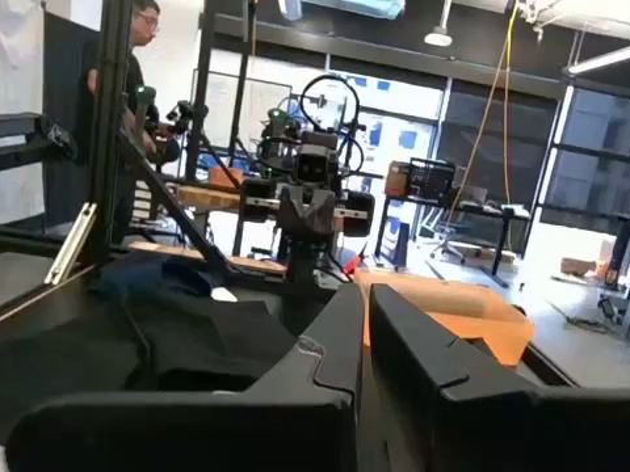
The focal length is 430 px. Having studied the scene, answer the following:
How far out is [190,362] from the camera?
1.471ft

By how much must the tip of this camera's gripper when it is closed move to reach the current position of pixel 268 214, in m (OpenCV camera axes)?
(-0.081, -0.049, 0.509)

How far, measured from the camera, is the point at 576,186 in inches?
184.14

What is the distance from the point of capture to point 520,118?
14.987ft

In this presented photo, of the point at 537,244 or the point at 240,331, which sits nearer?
the point at 240,331

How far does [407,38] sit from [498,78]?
1068mm

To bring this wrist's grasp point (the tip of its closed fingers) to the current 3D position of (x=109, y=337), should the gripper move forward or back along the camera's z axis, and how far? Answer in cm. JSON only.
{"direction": "forward", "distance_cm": 36.4}

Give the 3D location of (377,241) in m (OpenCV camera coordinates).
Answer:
(0.686, 0.063, 4.640)

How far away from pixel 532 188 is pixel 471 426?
208.19 inches

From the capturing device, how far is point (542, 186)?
4.70 meters

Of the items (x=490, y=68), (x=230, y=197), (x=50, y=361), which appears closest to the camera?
(x=50, y=361)

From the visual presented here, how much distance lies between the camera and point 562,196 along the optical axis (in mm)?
4701

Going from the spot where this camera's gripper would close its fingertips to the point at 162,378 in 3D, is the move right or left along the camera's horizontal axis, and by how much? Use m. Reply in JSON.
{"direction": "left", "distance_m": 0.166}

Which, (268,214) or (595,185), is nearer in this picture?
(268,214)

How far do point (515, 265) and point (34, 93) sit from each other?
16.251 feet

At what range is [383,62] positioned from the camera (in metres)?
4.46

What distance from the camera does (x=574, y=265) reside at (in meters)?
4.80

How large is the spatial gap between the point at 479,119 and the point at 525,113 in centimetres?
51.4

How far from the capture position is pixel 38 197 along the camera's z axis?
3789 millimetres

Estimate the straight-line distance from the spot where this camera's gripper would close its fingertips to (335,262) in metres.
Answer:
0.69

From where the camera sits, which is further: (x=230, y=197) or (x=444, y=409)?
(x=230, y=197)

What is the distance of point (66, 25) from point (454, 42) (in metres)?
3.58

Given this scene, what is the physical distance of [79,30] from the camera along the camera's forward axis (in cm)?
334.6

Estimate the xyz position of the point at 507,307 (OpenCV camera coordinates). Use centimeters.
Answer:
(31.9, 11.9, 69.1)

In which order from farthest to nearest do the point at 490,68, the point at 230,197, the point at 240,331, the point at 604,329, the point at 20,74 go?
1. the point at 490,68
2. the point at 604,329
3. the point at 20,74
4. the point at 230,197
5. the point at 240,331

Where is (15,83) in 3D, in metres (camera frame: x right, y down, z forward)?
(-2.043, -1.043, 2.947)

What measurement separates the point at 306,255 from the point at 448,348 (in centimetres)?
70.7
